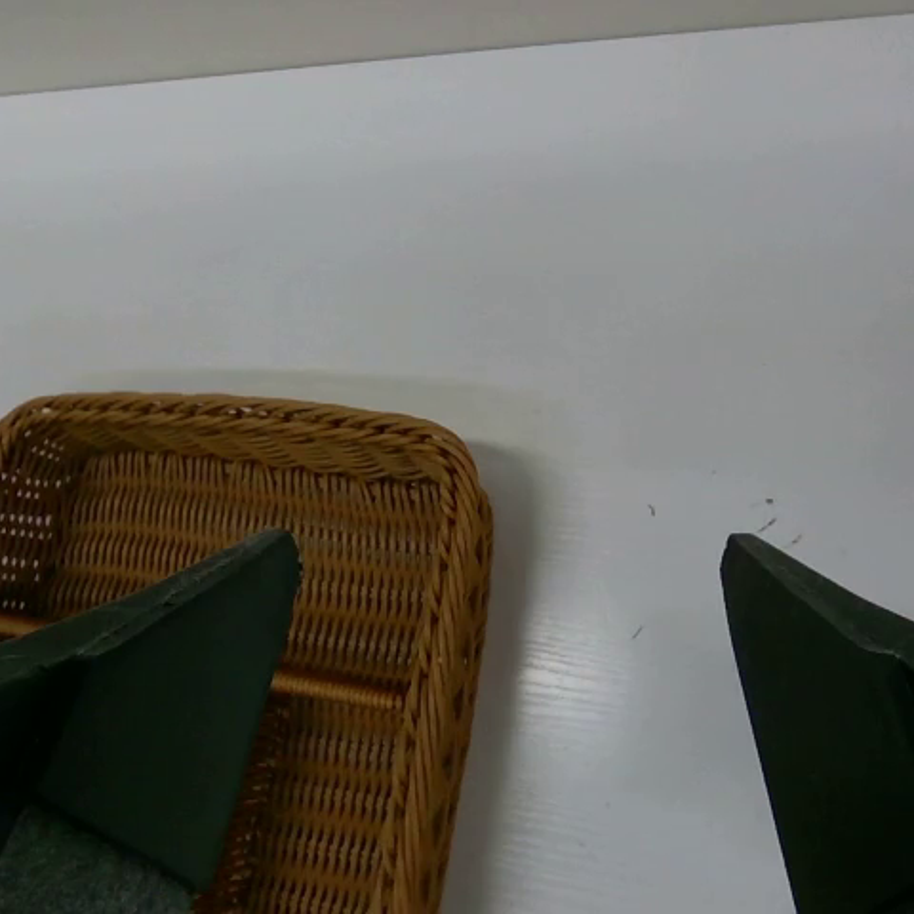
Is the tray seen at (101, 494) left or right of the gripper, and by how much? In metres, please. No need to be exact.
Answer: left: 0.26 m
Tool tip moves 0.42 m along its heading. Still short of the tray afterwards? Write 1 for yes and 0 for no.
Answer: 0
